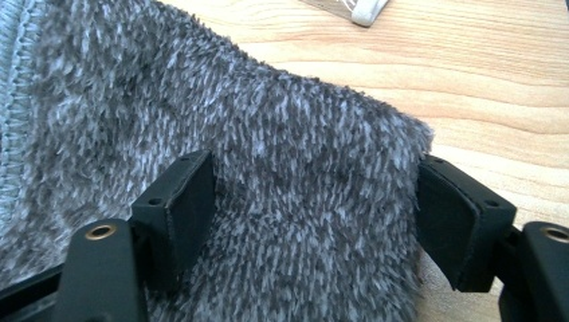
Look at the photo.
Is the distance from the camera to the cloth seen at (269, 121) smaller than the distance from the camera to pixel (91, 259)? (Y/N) N
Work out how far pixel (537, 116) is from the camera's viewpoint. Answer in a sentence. That's 12.4 centimeters.
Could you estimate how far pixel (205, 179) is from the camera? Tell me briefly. Somewhere near 8.3 centimeters.
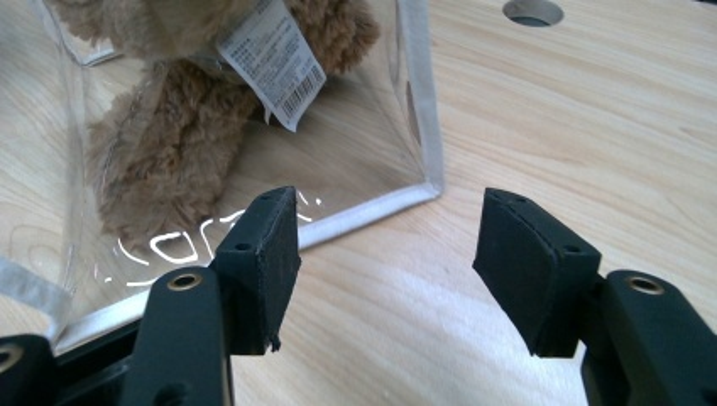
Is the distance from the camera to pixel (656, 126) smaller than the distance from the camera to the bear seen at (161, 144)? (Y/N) N
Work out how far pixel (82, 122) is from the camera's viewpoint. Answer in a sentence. That's 25.9 centimeters.
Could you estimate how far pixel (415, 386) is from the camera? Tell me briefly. Somewhere near 15.2 centimeters.
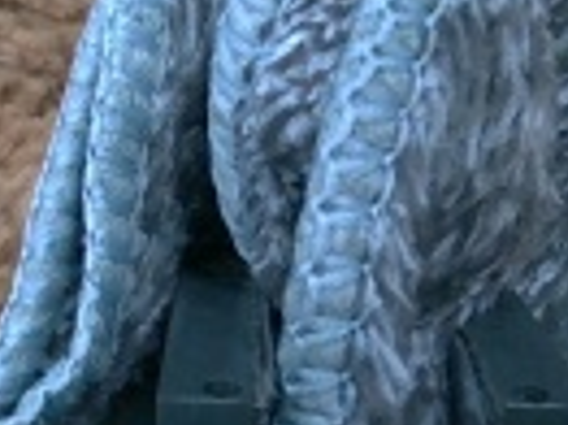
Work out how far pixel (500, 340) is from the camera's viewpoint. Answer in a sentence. That's 8.6 centimeters.
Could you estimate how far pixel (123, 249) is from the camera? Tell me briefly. Somewhere near 9.0 centimeters.
